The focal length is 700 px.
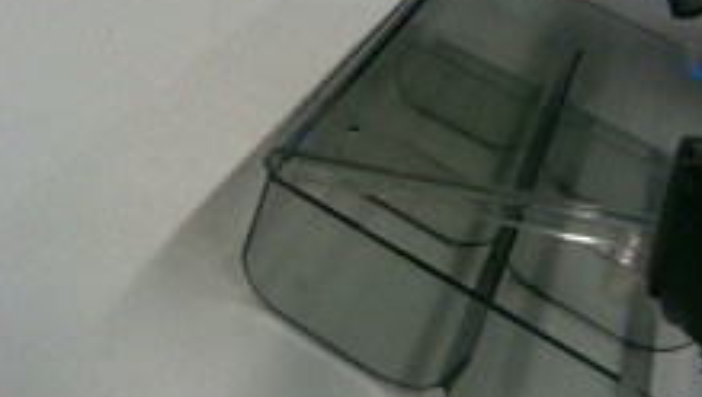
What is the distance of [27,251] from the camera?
17.9 centimetres

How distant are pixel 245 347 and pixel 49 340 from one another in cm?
4.9

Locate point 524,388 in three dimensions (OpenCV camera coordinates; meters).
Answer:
(0.038, 0.043, 0.170)

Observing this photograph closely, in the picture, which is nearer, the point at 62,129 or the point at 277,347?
the point at 277,347

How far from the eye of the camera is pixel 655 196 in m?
0.280

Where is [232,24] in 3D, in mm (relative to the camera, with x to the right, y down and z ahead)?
(-50, -73, 284)

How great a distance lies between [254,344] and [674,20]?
0.697ft

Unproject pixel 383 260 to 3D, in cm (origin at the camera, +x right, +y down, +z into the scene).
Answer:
(0.7, 1.4, 16.4)

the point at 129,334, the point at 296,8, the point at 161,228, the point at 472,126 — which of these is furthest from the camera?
the point at 296,8

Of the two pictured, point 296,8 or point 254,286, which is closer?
point 254,286

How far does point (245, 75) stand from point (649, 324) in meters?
0.159

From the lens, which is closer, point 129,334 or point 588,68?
point 129,334

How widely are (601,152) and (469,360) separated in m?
0.151

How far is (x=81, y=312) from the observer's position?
17.3 centimetres

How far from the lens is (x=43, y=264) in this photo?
7.01 inches

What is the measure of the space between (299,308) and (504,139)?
5.06 inches

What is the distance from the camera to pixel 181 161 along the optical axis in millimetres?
220

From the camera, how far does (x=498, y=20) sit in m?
0.306

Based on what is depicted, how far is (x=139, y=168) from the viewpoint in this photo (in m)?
0.213

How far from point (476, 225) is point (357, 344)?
0.236 feet

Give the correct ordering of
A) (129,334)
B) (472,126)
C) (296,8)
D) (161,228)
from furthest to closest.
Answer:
(296,8), (472,126), (161,228), (129,334)

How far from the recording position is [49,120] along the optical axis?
0.214 m

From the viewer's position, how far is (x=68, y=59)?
23.5 cm
